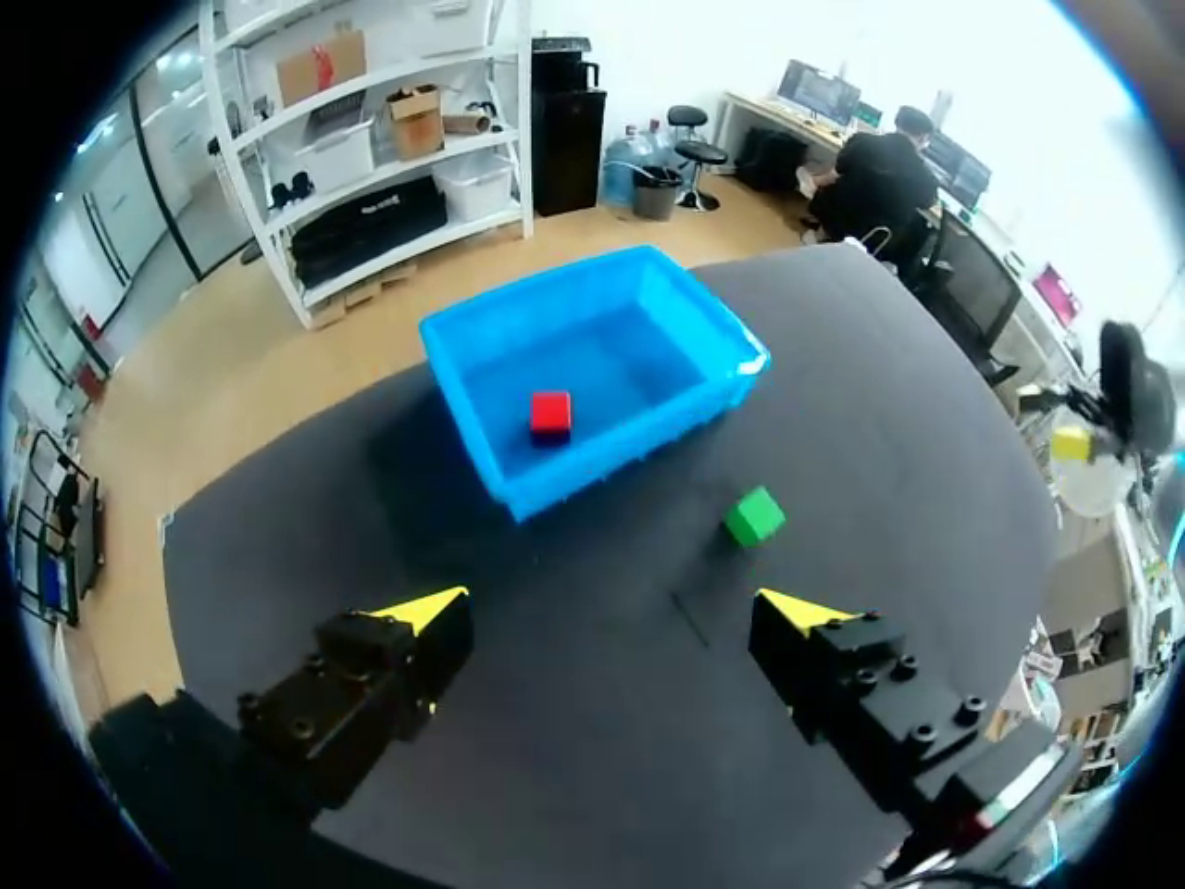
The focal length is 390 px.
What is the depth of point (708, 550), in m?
0.277
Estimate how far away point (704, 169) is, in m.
2.127
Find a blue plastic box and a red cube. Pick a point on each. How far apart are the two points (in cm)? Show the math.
Blue plastic box: pixel (619, 328), depth ≈ 36.8 cm
Red cube: pixel (548, 406), depth ≈ 28.2 cm
Gap in the image plane ≈ 10.3 cm
Depth gap = 36.8 - 28.2 = 8.6 cm
Distance = sqrt(gap in the image plane^2 + depth gap^2) = sqrt(10.3^2 + 8.6^2) = 13.4 cm
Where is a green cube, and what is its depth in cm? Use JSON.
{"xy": [754, 517], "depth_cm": 26.1}
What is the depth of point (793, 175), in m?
2.060
